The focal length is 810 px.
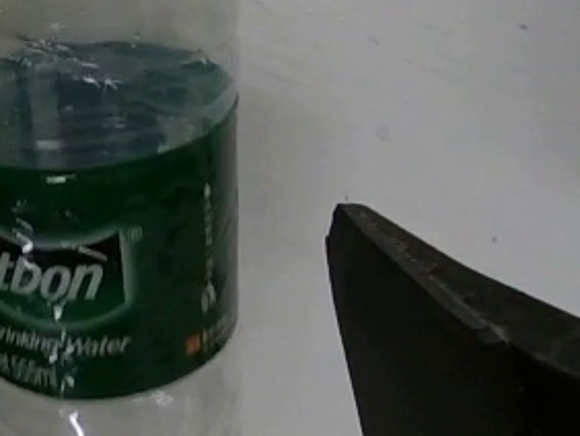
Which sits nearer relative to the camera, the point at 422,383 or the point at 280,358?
the point at 422,383

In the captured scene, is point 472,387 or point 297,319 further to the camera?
point 297,319

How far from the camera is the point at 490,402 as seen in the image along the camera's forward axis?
0.297 ft

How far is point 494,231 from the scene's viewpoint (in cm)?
24.4

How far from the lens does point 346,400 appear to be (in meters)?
0.27

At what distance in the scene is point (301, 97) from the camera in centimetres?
20.8

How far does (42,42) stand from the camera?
0.18m

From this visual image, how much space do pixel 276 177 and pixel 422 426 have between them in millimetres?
116

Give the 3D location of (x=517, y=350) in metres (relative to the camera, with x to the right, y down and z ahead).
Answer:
(0.022, 0.013, 0.088)

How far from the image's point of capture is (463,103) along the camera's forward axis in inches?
8.65

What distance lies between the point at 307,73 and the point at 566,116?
0.07 m

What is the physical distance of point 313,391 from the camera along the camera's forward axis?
26.2 centimetres

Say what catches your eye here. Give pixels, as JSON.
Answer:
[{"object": "green label", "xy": [83, 245]}]

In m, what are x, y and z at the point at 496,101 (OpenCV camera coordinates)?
(0.053, -0.031, 0.222)

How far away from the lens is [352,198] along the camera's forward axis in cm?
22.7

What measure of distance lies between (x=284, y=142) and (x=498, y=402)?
0.13 m

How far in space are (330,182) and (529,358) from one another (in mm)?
141
